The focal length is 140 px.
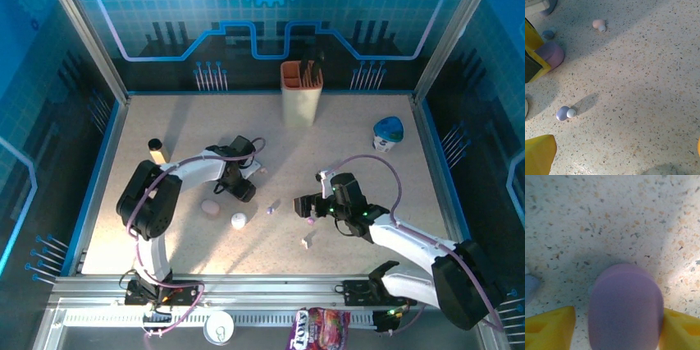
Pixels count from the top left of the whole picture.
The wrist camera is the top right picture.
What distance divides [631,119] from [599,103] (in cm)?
5.1

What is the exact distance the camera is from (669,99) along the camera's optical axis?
0.525 ft

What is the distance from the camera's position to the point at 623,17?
23.4 cm

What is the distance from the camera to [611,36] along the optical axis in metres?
0.229

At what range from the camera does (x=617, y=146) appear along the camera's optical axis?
16.6 cm

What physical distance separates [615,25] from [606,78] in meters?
0.094

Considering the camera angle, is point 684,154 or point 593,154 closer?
point 684,154

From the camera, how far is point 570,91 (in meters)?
0.223

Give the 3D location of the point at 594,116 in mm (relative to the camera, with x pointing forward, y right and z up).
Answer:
(192, -23, -39)

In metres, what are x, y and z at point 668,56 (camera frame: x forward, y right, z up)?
(0.178, 0.072, 0.040)

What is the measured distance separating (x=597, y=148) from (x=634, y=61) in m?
0.123

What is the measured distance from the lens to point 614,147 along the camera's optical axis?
0.549 ft

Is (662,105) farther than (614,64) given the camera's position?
No

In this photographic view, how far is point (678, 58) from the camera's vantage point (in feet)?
0.565

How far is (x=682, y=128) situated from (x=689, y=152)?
24mm

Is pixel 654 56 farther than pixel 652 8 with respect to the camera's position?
No

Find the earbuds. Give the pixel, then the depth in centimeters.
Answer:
[563, 113], 19.9 centimeters

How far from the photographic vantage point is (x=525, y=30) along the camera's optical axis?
0.229 m
